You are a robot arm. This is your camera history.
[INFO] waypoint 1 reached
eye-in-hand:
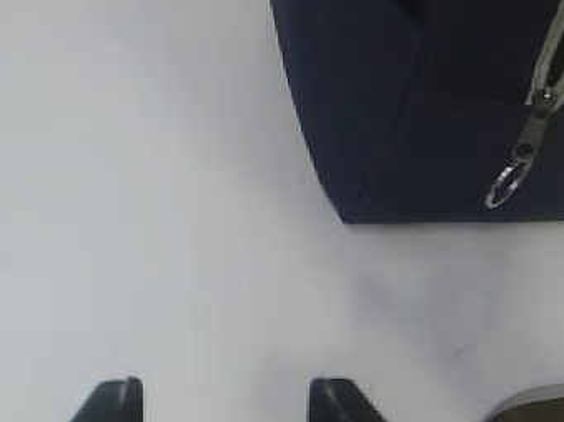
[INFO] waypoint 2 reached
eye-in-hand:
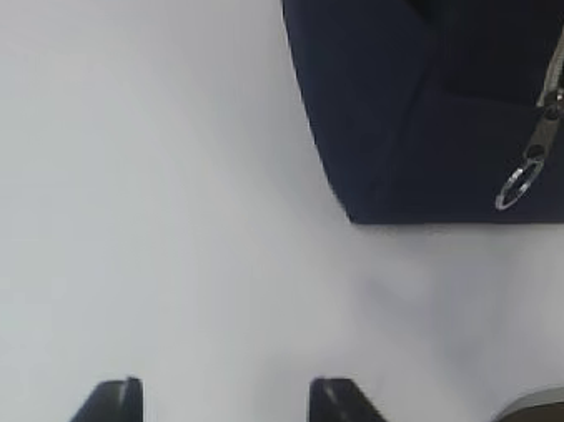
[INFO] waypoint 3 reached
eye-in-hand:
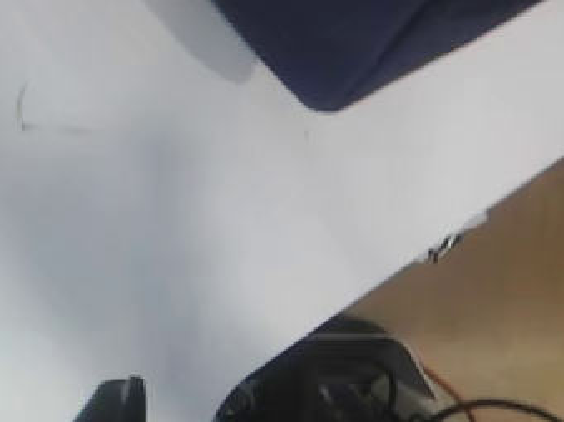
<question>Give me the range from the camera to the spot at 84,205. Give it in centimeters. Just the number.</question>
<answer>35.3</answer>
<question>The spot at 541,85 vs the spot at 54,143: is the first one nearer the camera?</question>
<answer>Nope.</answer>
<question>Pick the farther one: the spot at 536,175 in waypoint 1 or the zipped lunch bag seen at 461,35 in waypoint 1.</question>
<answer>spot at 536,175 in waypoint 1</answer>
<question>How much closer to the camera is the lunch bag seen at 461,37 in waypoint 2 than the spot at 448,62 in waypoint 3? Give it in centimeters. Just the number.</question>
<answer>10.7</answer>
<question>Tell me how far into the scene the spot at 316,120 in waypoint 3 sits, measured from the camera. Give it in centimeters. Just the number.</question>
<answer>39.9</answer>
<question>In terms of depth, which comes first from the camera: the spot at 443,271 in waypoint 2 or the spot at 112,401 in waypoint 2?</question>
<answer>spot at 112,401 in waypoint 2</answer>
